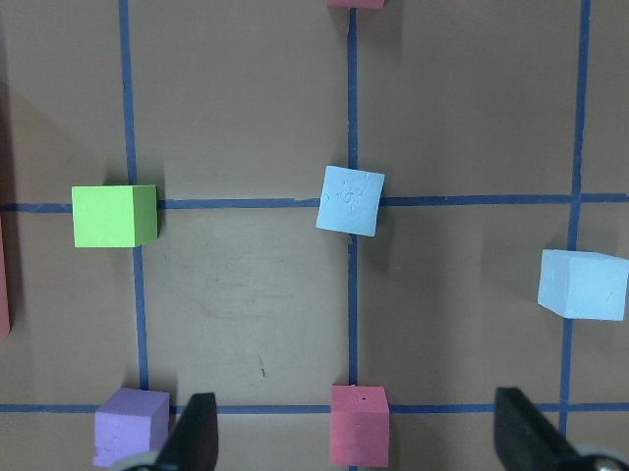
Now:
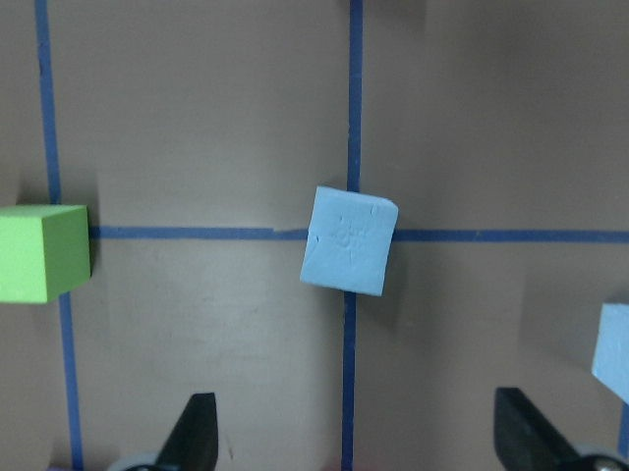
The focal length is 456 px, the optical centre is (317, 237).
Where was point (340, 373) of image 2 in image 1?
[346, 308]
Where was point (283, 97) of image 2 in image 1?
[300, 102]
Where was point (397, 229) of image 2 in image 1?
[385, 195]
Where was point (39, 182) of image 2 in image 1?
[120, 168]
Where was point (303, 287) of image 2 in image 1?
[317, 242]
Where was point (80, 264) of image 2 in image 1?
[152, 227]
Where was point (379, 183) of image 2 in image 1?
[371, 162]
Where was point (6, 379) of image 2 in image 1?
[91, 319]
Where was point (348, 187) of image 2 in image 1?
[349, 166]
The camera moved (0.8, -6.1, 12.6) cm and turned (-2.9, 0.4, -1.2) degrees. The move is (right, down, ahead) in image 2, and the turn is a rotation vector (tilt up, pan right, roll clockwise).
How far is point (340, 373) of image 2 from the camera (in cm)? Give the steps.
In image 1: (346, 308)
Lens distortion: small
With the camera's turn undone = (346, 308) rotated by (2.9, -0.4, 1.2) degrees = (341, 285)
Parallax in y = 285 - 373 = -88 px
Pixels from centre = 285 - 237 = 48 px
Depth = (focal length * move down - pixels from centre * move ahead) / parallax = (456 * (-6.1) - 48 * 12.6) / (-88) = (-2781.6 - 604.8) / (-88) = -3386.4 / (-88) = 38.5 cm
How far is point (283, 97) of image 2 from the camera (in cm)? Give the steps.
In image 1: (300, 102)
Lens distortion: small
With the camera's turn undone = (300, 102) rotated by (2.9, -0.4, 1.2) degrees = (300, 76)
Parallax in y = 76 - 97 = -21 px
Pixels from centre = 76 - 237 = -161 px
Depth = (focal length * move down - pixels from centre * move ahead) / parallax = (456 * (-6.1) - (-161) * 12.6) / (-21) = (-2781.6 - (-2028.6)) / (-21) = -753 / (-21) = 35.9 cm
